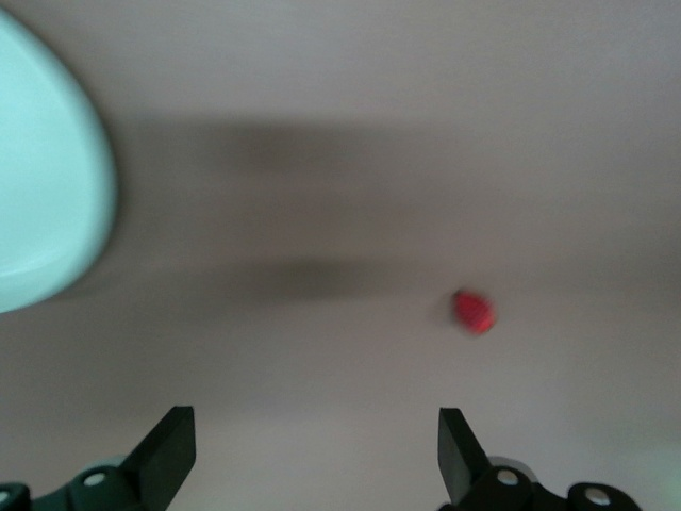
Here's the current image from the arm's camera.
Before the grasp: does the strawberry fit within a 0.7 inches grip aperture? Answer yes or no.
no

I want to know how far the strawberry is from the camera. Answer in inches. Number only.
13.3

Checking: how far is the plate from my camera right now in inches? Number only.
10.1

